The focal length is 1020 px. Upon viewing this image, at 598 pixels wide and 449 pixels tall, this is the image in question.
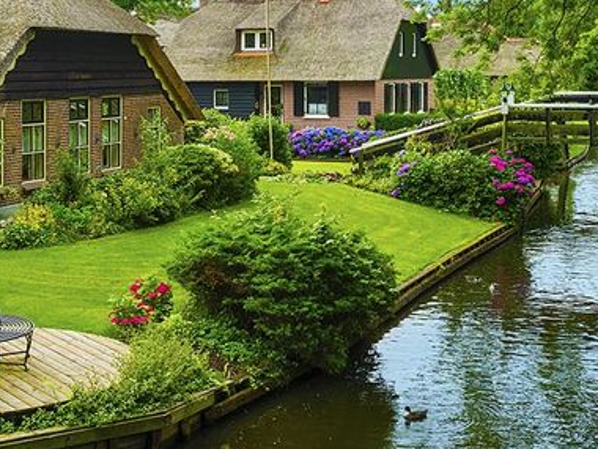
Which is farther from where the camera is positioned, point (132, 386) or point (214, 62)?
point (214, 62)

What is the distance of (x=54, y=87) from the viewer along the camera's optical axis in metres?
24.6

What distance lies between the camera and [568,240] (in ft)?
92.1

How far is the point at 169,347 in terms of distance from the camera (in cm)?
1335

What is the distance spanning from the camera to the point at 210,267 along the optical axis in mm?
14875

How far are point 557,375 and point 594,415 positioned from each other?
1.78 m

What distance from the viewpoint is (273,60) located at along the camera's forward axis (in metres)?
47.6

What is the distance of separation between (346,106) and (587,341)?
102 ft

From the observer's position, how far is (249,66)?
159ft

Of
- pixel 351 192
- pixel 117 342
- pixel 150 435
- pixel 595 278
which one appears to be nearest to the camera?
pixel 150 435

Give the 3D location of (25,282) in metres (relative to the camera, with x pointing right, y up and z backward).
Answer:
(-4.82, -1.01, -18.05)

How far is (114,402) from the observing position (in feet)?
40.2

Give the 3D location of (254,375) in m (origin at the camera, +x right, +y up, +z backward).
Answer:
(-0.62, -2.06, -14.28)

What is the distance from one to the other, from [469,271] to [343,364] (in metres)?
9.04

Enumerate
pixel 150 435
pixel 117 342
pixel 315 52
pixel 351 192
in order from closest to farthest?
pixel 150 435, pixel 117 342, pixel 351 192, pixel 315 52

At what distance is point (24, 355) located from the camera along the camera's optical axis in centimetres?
1377

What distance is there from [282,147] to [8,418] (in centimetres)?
2481

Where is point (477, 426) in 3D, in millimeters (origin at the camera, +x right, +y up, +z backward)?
(2341, -2621, -13699)

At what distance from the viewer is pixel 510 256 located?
25.9 m

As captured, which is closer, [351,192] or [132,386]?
[132,386]

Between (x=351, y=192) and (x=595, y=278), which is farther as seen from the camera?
(x=351, y=192)

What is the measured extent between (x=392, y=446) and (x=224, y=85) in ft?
124

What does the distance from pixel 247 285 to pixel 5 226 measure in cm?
871
